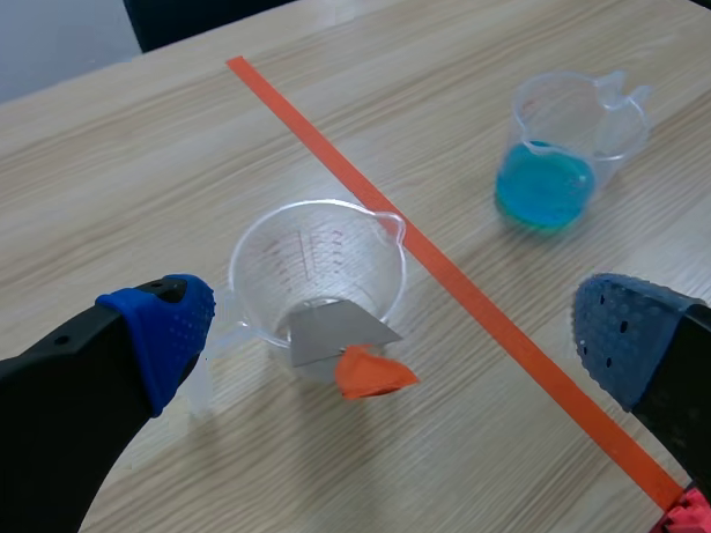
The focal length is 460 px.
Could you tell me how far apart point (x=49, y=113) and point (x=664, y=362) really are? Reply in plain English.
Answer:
0.528 m
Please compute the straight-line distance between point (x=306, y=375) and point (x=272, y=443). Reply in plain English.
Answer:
Close to 0.047 m.
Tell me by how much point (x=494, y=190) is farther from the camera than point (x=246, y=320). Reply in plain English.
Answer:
Close to 0.155 m.
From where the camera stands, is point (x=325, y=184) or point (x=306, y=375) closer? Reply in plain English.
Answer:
That would be point (x=306, y=375).
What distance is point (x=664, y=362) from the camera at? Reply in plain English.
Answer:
0.083 m.
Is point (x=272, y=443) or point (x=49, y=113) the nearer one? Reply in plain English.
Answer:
Pretty sure it's point (x=272, y=443).
